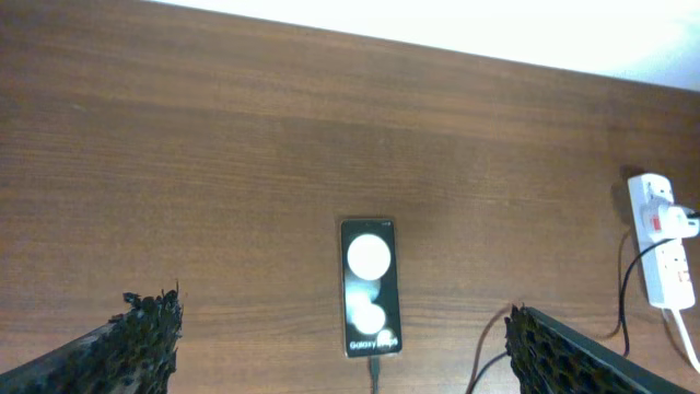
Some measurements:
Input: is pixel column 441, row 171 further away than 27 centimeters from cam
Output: Yep
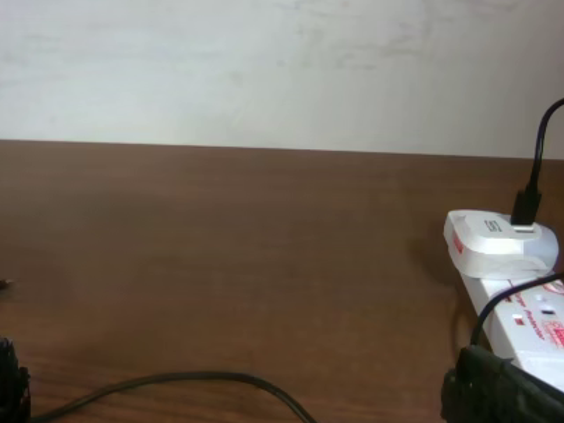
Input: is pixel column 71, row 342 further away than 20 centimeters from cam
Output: Yep
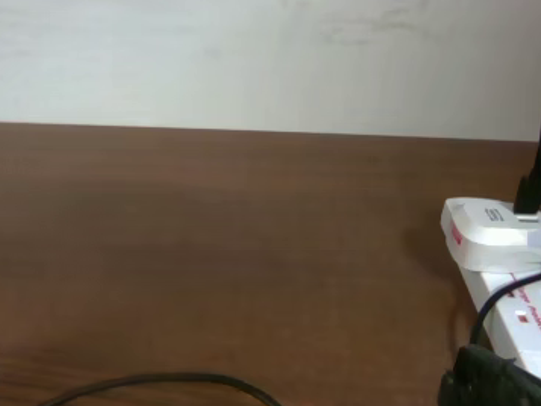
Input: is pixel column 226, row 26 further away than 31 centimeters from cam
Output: Yep
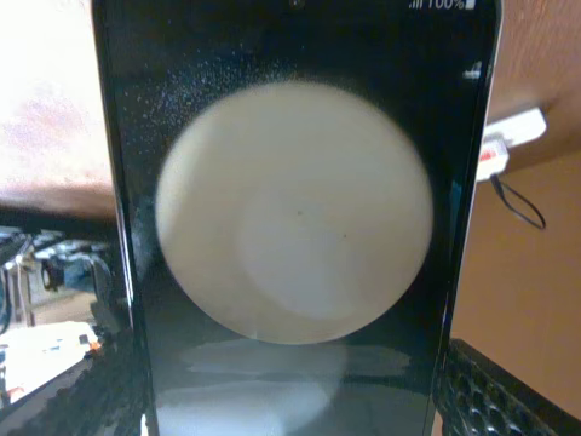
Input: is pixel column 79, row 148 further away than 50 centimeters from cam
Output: Nope
